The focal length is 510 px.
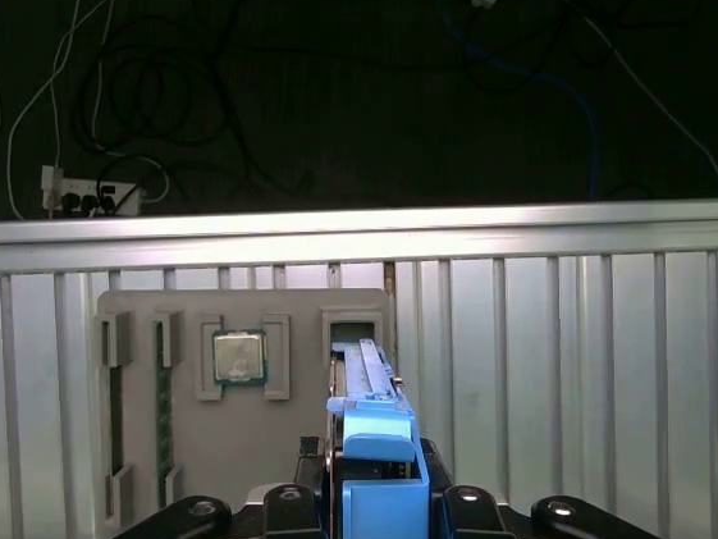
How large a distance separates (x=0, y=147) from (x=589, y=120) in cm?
140.9

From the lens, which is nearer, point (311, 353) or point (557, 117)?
point (311, 353)

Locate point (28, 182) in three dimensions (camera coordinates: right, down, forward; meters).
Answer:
(-0.783, -0.207, 1.159)

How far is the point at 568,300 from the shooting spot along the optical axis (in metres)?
0.376

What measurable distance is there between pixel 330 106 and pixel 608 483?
1003 millimetres

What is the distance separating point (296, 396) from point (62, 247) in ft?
0.656

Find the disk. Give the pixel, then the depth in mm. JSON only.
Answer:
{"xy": [364, 378], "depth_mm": 189}

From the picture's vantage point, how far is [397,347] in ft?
1.217

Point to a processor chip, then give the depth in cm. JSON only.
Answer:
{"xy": [239, 357], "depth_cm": 34.4}

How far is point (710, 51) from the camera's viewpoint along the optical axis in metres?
1.236

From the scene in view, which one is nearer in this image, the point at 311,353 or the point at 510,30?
the point at 311,353

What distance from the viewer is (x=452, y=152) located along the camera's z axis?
120.8 centimetres

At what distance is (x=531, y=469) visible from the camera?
0.378 m

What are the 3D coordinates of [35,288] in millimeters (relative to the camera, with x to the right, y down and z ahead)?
(-234, 14, 354)

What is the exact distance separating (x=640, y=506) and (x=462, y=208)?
0.849ft

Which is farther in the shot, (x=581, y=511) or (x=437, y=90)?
(x=437, y=90)

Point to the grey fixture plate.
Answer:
(296, 430)

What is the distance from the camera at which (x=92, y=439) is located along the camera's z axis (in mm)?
360

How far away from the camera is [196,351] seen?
346 mm

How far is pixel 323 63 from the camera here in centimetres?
118.1
